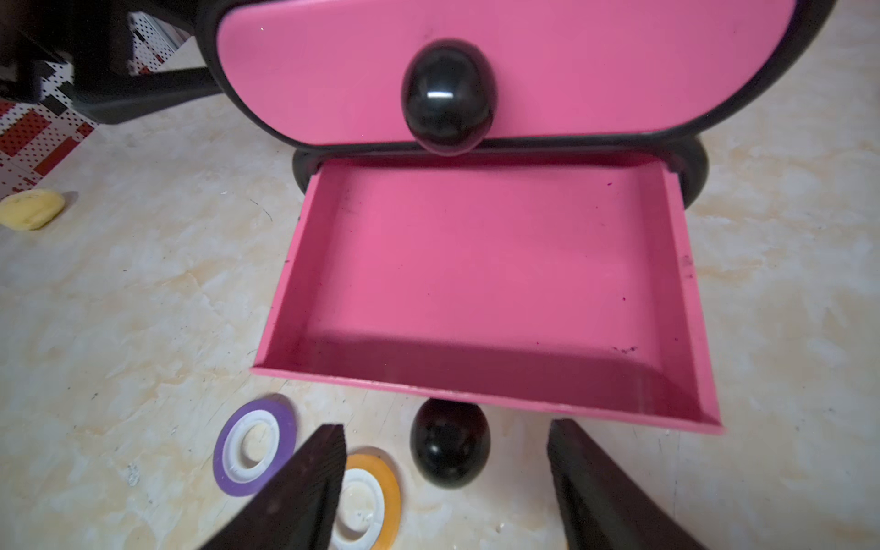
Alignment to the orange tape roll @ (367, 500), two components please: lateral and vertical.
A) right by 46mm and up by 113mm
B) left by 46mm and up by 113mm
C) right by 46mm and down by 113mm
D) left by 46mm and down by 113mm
D) left by 46mm and down by 113mm
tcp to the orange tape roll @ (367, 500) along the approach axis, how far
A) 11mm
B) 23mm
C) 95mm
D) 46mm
D) 46mm
